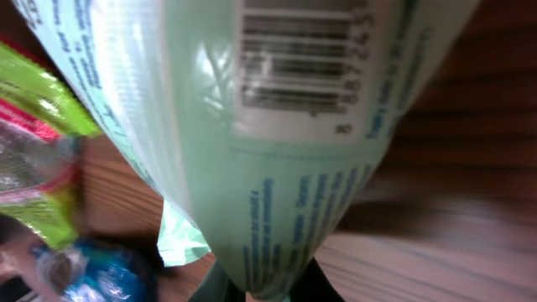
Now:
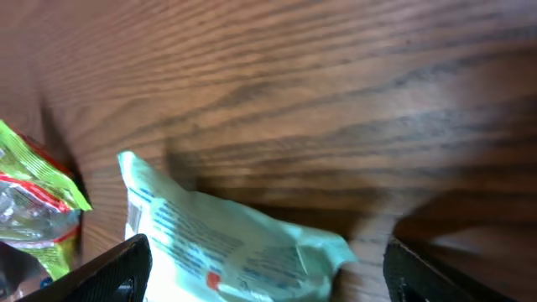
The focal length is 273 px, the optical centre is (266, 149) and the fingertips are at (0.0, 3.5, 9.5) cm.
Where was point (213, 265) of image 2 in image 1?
out of view
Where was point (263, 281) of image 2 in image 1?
out of view
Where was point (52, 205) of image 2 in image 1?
[20, 126]
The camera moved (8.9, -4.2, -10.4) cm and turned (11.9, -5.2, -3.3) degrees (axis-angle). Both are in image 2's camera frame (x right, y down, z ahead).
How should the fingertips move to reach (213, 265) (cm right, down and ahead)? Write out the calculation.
Same point in image 1: out of view, so can't triangulate
Depth by eye ≈ 11.1 cm
Right of the camera = (x - centre x) × depth / focal length = (213 - 266) × 11.1 / 273 = -2.2 cm
Down from the camera = (y - centre y) × depth / focal length = (265 - 149) × 11.1 / 273 = 4.7 cm
Offset = (right, down, depth) - fingertips = (-2.2, 4.7, 11.1) - (0.0, 3.5, 9.5) = (-2.2, 1.2, 1.6) cm
Between the fingers? no
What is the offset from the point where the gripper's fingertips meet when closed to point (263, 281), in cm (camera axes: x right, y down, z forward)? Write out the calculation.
Same point in image 1: out of view, so can't triangulate
Depth by eye ≈ 10.7 cm
Right of the camera = (x - centre x) × depth / focal length = (263 - 266) × 10.7 / 273 = -0.1 cm
Down from the camera = (y - centre y) × depth / focal length = (281 - 149) × 10.7 / 273 = 5.2 cm
Offset = (right, down, depth) - fingertips = (-0.1, 5.2, 10.7) - (0.0, 3.5, 9.5) = (-0.1, 1.7, 1.2) cm
Between the fingers? no
